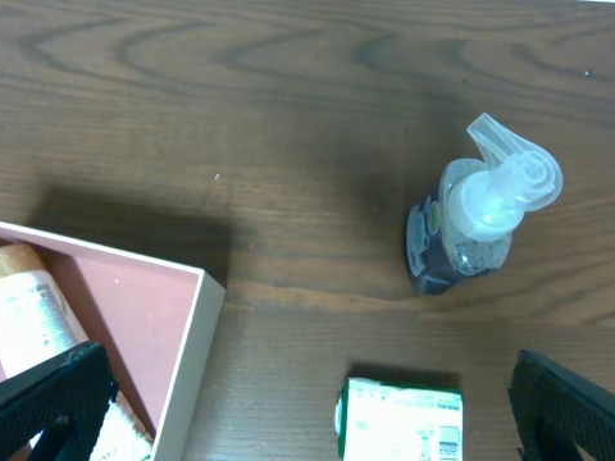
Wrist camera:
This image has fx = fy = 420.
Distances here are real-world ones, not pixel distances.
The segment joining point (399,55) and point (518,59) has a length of 125 mm.
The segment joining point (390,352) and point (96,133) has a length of 330 mm.
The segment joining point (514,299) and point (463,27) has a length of 285 mm.
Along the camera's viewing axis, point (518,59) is 429 mm out.
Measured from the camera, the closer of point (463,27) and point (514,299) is point (514,299).
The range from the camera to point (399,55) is 424 mm.
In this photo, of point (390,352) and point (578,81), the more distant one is point (578,81).
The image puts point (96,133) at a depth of 385 mm.
